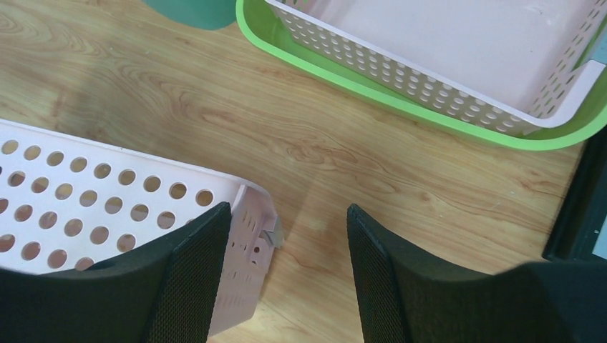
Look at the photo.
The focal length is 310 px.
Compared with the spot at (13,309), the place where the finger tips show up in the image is higher.
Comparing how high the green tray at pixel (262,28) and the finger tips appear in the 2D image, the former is higher.
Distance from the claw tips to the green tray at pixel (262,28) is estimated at 27.7 cm.
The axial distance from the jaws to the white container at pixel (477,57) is 22.9 cm.
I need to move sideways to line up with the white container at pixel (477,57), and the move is 19.8 cm to the right.
